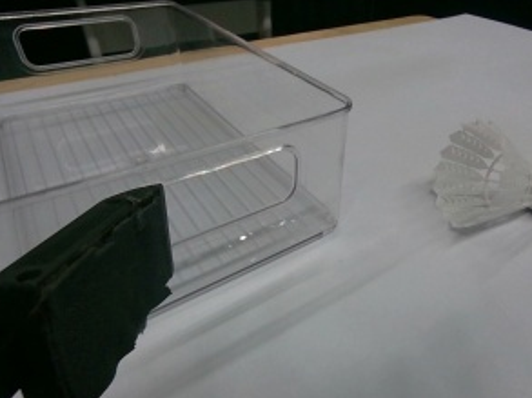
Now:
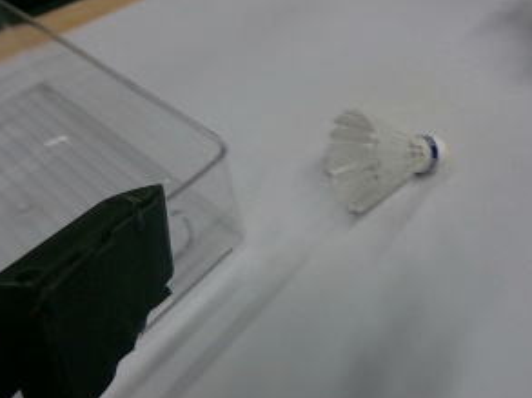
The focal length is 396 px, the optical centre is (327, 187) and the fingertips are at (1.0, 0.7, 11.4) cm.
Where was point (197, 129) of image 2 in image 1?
[324, 90]
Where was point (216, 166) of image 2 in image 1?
[335, 117]
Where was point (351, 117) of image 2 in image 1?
[469, 134]
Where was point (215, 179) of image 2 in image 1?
[332, 133]
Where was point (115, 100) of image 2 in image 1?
[247, 85]
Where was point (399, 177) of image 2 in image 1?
[512, 208]
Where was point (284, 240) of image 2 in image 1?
[377, 241]
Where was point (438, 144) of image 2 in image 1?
out of view
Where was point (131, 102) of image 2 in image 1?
[263, 81]
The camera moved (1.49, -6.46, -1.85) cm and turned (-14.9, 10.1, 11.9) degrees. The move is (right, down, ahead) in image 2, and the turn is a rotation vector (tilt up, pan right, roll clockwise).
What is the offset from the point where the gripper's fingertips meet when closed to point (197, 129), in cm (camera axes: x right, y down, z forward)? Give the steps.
In image 1: (324, 90)
Lens distortion: small
With the camera's turn undone = (324, 90) rotated by (14.9, -10.1, -11.9) degrees = (215, -22)
Disparity in y = -22 - 129 = -151 px
Pixels from centre = -22 - 187 = -209 px
Depth = (focal length * move down - pixels from centre * move ahead) / disparity = (396 * (-6.46) - (-209) * (-1.85)) / (-151) = (-2558.16 - 386.65) / (-151) = -2944.81 / (-151) = 19.5 cm
Right of the camera = (x - centre x) * depth / focal length = (197 - 327) * 19.5 / 396 = -6.4 cm
Down from the camera = (y - centre y) * depth / focal length = (129 - 187) * 19.5 / 396 = -2.9 cm
Offset = (right, down, depth) - fingertips = (-6.4, -2.9, 19.5) - (1.0, 0.7, 11.4) = (-7.4, -3.6, 8.1) cm
Is that point where the fingertips would close? no
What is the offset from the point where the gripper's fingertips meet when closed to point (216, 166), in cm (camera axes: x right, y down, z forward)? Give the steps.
In image 1: (335, 117)
Lens distortion: small
With the camera's turn undone = (335, 117) rotated by (14.9, -10.1, -11.9) degrees = (235, 9)
Disparity in y = 9 - 166 = -157 px
Pixels from centre = 9 - 187 = -178 px
Depth = (focal length * move down - pixels from centre * move ahead) / disparity = (396 * (-6.46) - (-178) * (-1.85)) / (-157) = (-2558.16 - 329.3) / (-157) = -2887.46 / (-157) = 18.4 cm
Right of the camera = (x - centre x) * depth / focal length = (216 - 327) * 18.4 / 396 = -5.2 cm
Down from the camera = (y - centre y) * depth / focal length = (166 - 187) * 18.4 / 396 = -1.0 cm
Offset = (right, down, depth) - fingertips = (-5.2, -1.0, 18.4) - (1.0, 0.7, 11.4) = (-6.2, -1.7, 7.0) cm
Is that point where the fingertips would close? no
